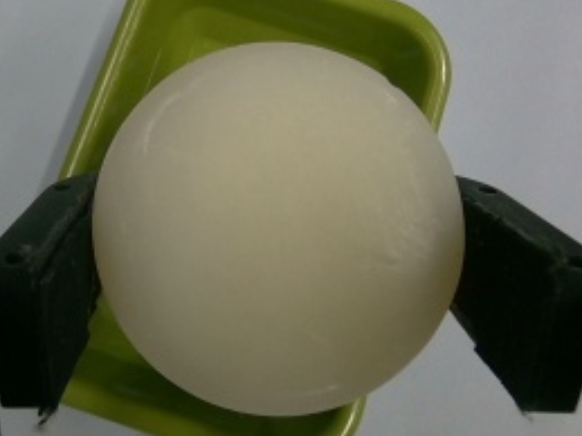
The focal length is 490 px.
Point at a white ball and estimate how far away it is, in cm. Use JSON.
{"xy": [279, 212], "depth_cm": 7.6}
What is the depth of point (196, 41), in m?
0.159
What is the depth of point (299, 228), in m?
0.076
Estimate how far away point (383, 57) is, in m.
0.148
